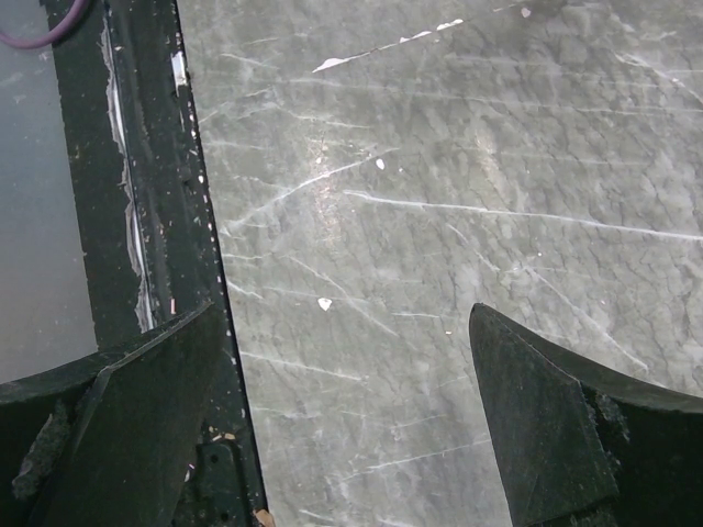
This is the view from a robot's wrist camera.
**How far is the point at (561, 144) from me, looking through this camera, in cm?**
28.2 centimetres

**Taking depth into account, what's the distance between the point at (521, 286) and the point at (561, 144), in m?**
0.097 metres

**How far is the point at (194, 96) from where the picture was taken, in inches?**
13.5 inches

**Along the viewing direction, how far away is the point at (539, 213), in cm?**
28.1 centimetres

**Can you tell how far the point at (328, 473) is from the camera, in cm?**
29.8 centimetres

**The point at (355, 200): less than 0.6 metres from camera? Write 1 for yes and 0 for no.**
1

